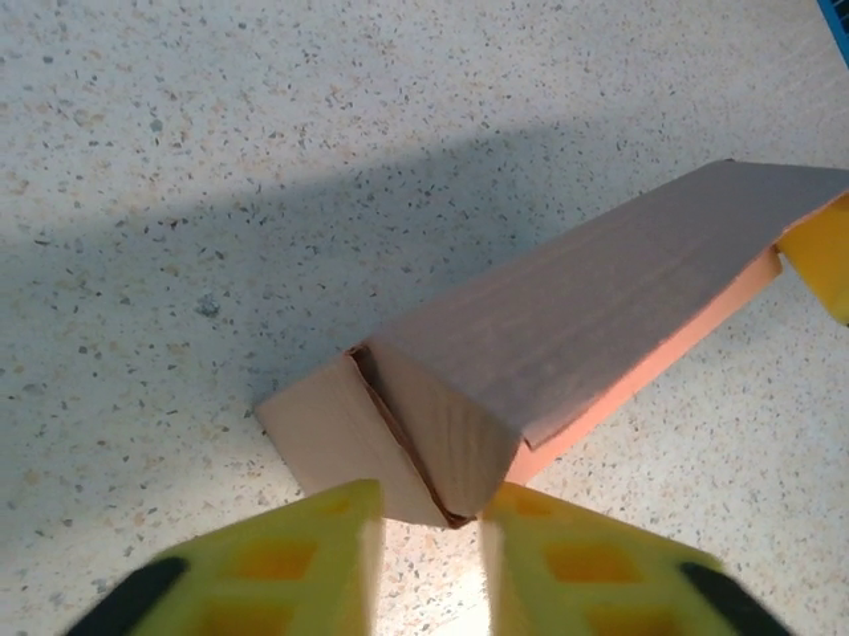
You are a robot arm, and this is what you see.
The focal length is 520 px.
Which way, and how far, should the hand shift sideways to be centered on the salmon-orange folded card box at (584, 312)?
right 1.2in
Tell me how much farther the gripper must advance to line up with the salmon-orange folded card box at (584, 312).
roughly 1.1in
From the end effector's own viewpoint, up or down to point at the salmon-orange folded card box at (584, 312)?
up
